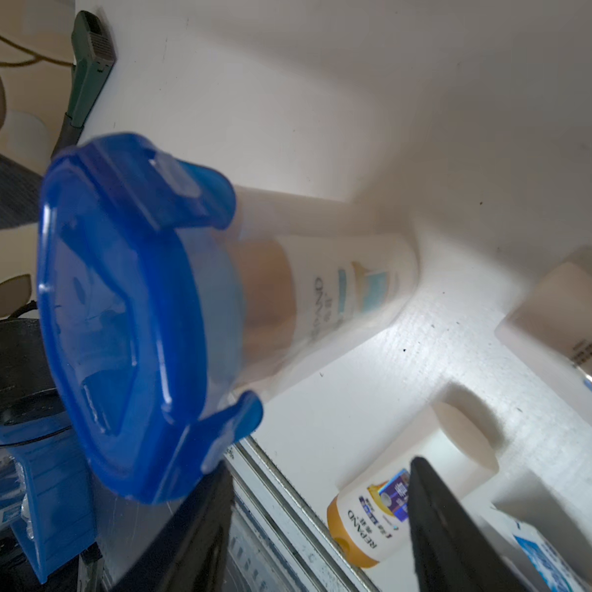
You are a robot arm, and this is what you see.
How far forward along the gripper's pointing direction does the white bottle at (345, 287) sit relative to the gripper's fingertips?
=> 43mm
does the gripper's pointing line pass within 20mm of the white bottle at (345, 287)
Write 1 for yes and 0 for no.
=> 0
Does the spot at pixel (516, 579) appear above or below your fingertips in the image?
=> below
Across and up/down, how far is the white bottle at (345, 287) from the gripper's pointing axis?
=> right 10mm / up 36mm
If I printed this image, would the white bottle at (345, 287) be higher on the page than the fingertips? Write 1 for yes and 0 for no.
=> 1
